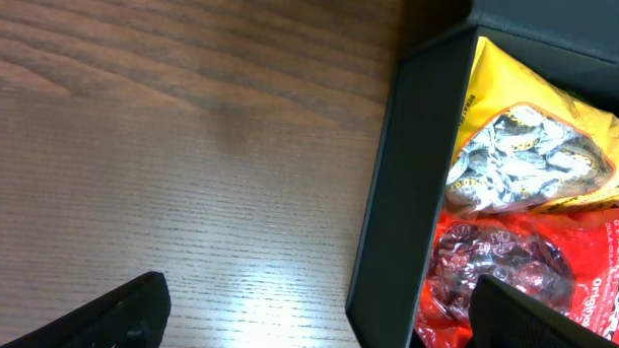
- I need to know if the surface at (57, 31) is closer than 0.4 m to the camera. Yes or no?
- Yes.
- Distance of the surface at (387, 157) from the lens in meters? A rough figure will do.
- 0.21 m.
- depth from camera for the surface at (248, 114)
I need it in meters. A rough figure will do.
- 0.21 m.
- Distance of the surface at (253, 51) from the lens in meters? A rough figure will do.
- 0.20 m.
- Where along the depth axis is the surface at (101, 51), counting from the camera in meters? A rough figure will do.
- 0.19 m.
